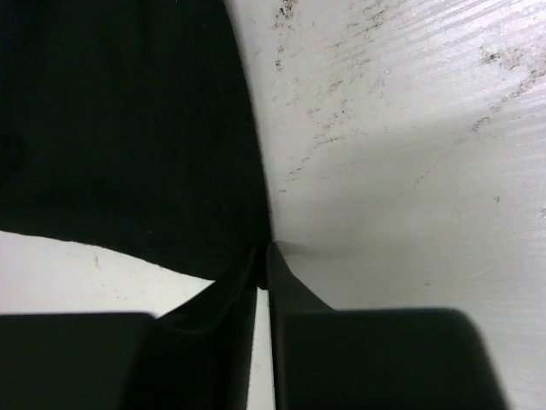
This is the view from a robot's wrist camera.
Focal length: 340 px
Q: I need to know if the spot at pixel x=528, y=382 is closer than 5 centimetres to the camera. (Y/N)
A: N.
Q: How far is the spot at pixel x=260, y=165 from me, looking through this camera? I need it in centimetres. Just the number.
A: 14.3
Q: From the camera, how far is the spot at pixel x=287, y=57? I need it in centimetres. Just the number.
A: 12.5
